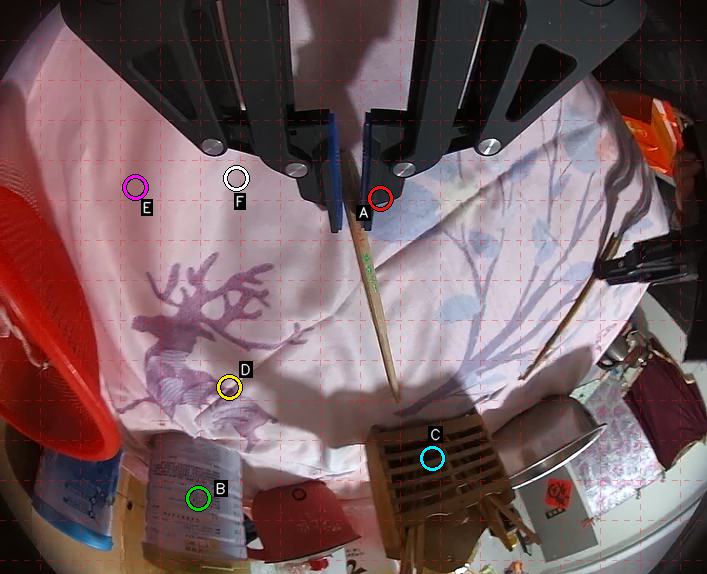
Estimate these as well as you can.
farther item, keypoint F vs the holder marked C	holder marked C
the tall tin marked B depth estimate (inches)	7.3
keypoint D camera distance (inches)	7.6
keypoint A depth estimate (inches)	3.9
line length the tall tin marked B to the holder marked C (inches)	10.0
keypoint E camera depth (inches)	3.5
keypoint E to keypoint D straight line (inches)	6.4
